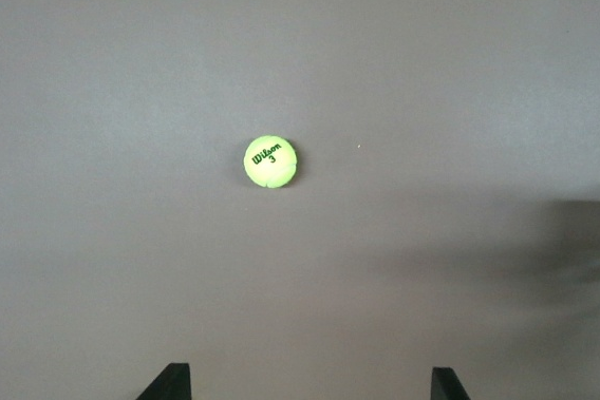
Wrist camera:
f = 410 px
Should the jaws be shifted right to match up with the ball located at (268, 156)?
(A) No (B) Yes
A

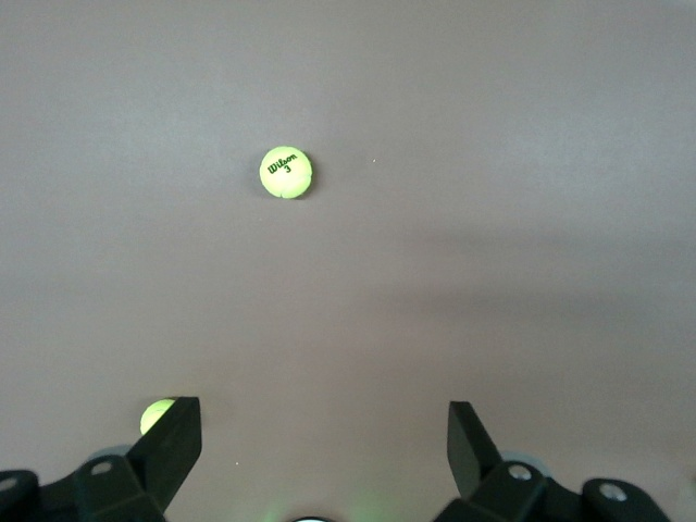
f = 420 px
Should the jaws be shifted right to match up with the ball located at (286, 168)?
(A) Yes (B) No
B

